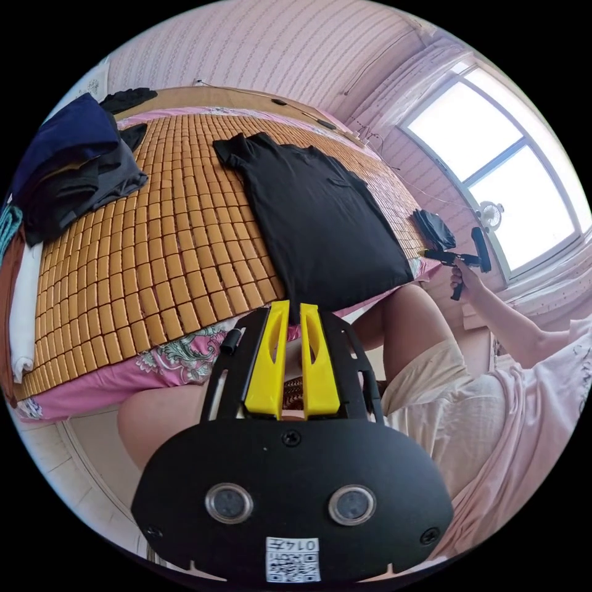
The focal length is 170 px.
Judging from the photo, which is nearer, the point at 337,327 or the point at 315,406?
the point at 315,406

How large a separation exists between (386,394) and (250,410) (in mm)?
403

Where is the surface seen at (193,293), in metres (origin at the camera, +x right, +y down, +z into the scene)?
(-0.158, -0.012, 0.234)

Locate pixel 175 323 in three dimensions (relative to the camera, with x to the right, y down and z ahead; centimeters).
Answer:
(-17.5, 3.1, 21.1)

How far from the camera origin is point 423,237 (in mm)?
777

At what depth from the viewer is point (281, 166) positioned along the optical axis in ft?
1.355

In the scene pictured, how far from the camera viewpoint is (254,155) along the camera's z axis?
14.88 inches

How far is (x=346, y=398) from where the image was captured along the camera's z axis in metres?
0.063

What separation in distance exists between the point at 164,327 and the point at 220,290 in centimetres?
10.1

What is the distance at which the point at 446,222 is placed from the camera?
1269 mm

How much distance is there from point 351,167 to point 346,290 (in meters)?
0.747

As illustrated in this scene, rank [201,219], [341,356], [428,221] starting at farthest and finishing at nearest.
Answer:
[428,221], [201,219], [341,356]

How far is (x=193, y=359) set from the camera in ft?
0.730

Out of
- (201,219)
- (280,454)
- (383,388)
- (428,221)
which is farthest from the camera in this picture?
(428,221)

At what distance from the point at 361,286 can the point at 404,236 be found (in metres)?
0.486

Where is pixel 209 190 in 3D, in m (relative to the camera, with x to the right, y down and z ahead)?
(-0.193, -0.239, 0.302)

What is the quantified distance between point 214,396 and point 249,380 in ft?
0.056

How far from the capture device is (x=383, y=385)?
1.316ft

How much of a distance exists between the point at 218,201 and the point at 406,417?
22.13 inches

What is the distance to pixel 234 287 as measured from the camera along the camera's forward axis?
0.875ft

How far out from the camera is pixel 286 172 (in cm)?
41.3

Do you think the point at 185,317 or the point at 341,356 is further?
the point at 185,317

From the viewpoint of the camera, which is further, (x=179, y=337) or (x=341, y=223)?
(x=341, y=223)
